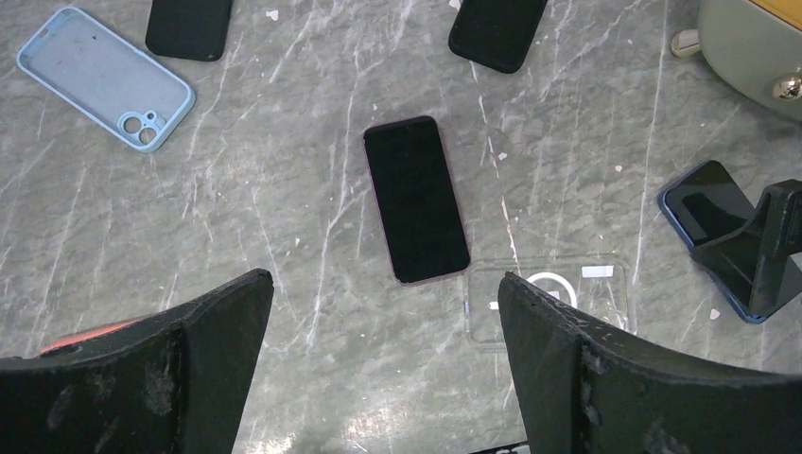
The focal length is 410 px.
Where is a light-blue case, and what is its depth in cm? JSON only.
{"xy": [126, 92], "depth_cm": 37.8}
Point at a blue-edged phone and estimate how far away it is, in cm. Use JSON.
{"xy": [706, 205], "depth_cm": 37.6}
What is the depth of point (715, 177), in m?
0.381
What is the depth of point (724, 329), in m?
0.373
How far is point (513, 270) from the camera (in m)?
0.373
